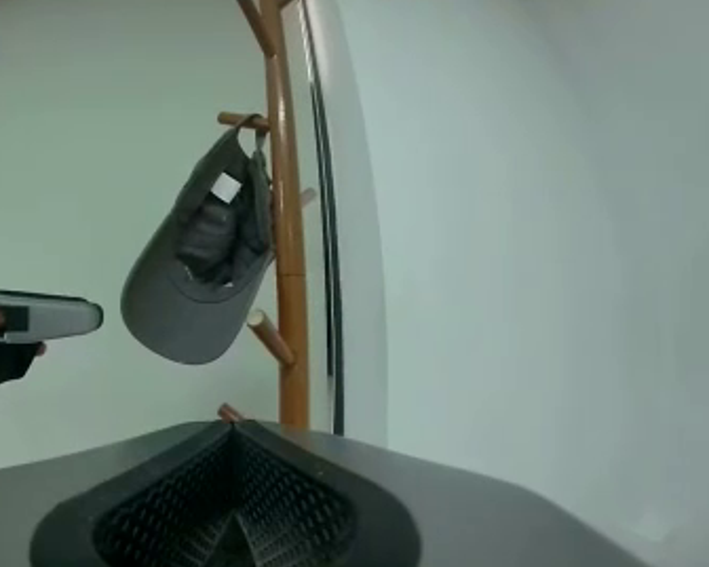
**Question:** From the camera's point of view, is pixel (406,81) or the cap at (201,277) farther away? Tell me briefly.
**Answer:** Looks like pixel (406,81).

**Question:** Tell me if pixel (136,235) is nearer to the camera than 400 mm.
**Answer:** No.

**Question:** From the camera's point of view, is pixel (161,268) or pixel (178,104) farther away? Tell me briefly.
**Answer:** The more distant is pixel (178,104).

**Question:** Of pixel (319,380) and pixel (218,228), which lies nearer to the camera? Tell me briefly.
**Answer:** It's pixel (218,228).

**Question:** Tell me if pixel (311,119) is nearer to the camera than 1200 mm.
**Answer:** Yes.

